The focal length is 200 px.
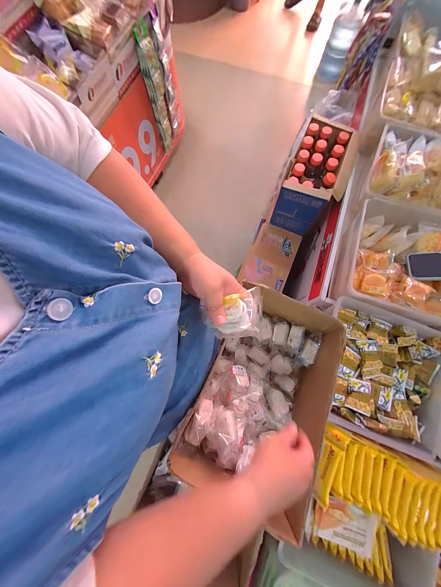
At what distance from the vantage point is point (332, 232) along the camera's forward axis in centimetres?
70.1

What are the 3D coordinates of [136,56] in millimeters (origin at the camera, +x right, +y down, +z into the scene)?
(-411, -1157, 957)

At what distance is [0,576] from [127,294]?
0.172 m

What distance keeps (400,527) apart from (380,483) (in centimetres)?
7.1

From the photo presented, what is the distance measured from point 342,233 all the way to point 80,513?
80.3 centimetres

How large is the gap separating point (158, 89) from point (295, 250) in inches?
45.45

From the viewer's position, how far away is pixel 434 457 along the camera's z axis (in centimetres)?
44.1

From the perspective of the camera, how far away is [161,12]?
3.111 ft

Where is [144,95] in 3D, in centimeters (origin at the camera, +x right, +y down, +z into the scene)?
(-42.2, -110.9, 109.4)

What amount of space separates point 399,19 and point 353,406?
147.9 centimetres

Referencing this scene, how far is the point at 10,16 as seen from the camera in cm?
72.2

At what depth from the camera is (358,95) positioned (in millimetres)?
966

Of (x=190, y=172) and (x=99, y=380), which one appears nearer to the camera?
(x=99, y=380)

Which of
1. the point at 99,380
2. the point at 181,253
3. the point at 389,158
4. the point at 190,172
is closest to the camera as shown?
the point at 99,380

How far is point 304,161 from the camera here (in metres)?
0.744

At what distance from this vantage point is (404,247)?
0.556m

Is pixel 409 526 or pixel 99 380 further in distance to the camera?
pixel 409 526

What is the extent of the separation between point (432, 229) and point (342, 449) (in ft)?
2.071

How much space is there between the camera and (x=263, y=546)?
489mm

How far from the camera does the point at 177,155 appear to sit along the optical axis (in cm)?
161.6

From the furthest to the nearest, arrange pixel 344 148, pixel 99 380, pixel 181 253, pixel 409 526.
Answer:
1. pixel 344 148
2. pixel 409 526
3. pixel 181 253
4. pixel 99 380

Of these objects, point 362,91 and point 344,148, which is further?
point 362,91

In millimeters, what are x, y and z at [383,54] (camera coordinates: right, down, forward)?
(752, -1107, 905)
